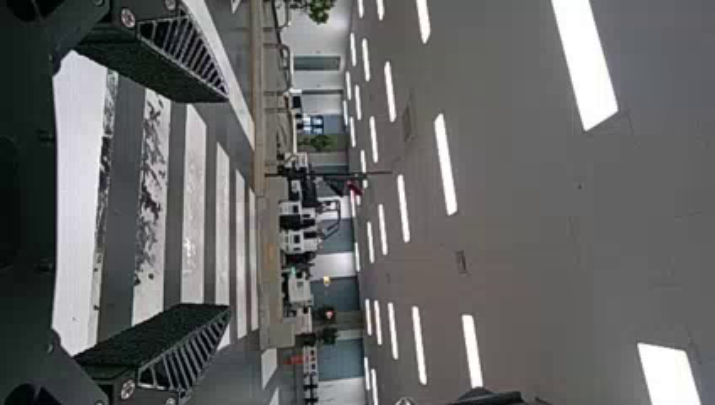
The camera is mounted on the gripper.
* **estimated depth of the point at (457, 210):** 4.28 m
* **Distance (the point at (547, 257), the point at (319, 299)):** 11.57 m
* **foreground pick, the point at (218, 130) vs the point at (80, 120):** The point at (80, 120)
